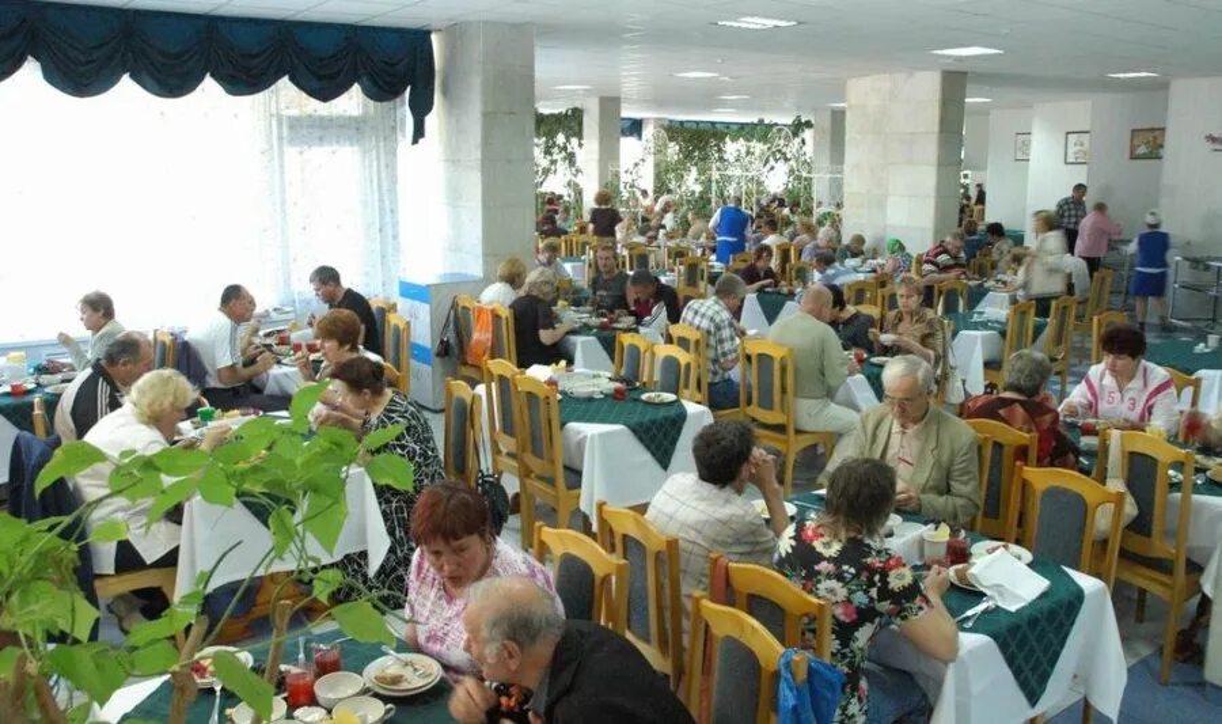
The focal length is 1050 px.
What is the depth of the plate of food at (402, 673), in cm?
264.6
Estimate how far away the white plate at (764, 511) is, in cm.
374.2
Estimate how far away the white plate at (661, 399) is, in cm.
543.4
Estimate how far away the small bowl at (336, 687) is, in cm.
258.2
